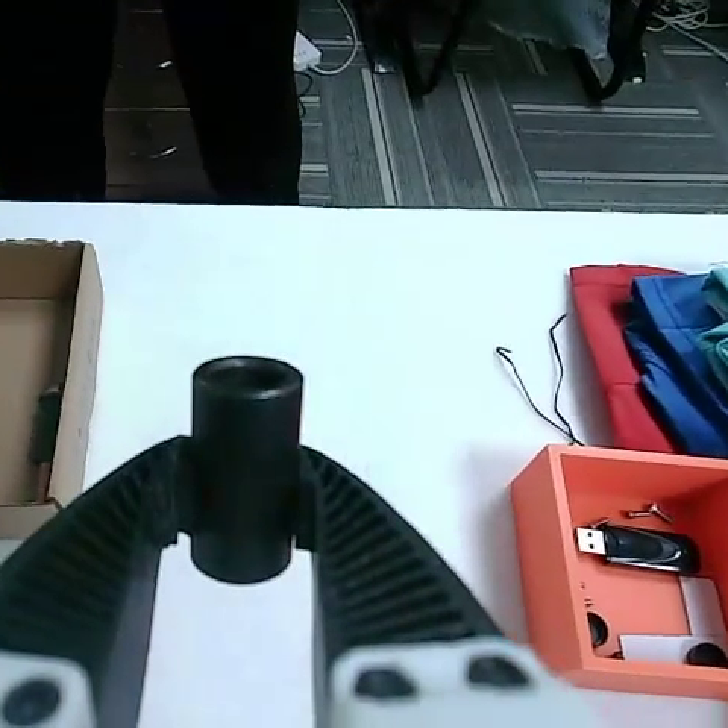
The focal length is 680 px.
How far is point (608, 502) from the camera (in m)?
0.354
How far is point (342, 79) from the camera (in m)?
1.515
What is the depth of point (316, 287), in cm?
42.8
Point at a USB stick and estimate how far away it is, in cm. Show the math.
Position in the image: (633, 543)
Opposite edges: (633, 565), (639, 528)
Apparent span = sqrt((639 - 633)^2 + (565 - 528)^2) = 37 px
Real span ≈ 1.9 cm
Distance = focal length * real span / apparent span = 680 * 1.9 / 37 = 34.9 cm
